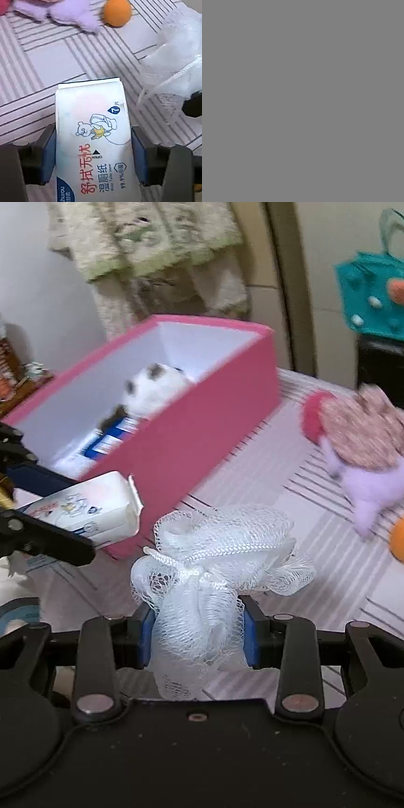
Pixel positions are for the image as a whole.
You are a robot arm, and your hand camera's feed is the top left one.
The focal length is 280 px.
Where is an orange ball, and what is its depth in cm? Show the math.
Pixel: (117, 11)
Opposite edges: (103, 6), (131, 17)
Size in the image = √((131 − 103)² + (17 − 6)²) = 30 px
Real size ≈ 4.1 cm
Depth = focal length × real size / size in the image = 280 × 4.1 / 30 = 38.3 cm
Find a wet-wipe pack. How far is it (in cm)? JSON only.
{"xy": [96, 147], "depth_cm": 14.4}
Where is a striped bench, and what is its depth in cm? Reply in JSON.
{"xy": [51, 61], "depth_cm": 34.0}
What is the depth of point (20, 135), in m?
0.280
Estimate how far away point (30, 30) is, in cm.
36.4
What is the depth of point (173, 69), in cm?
18.8
